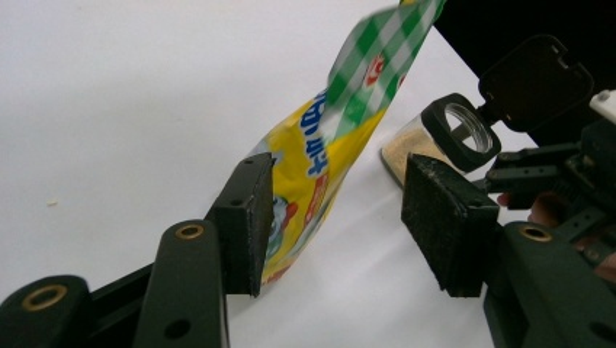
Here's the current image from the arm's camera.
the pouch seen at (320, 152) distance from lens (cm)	15.3
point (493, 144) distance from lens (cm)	30.0
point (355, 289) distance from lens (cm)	25.9
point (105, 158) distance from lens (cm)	22.0
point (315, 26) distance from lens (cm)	41.0
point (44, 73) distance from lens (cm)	22.9
